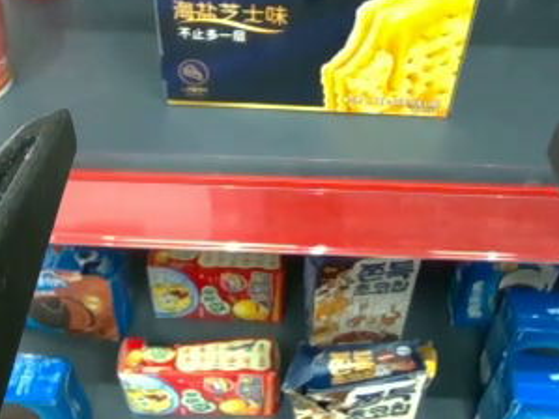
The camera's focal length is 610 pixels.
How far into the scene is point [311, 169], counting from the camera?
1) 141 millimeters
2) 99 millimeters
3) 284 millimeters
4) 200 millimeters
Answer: 3
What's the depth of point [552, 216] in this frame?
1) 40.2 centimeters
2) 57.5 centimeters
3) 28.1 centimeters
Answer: 3
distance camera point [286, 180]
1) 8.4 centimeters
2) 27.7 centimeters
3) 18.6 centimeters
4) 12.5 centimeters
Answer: 2
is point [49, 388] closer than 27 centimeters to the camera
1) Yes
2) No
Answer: 2
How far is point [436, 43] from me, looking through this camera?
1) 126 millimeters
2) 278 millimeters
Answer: 2
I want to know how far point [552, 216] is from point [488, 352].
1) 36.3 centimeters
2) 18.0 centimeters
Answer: 1
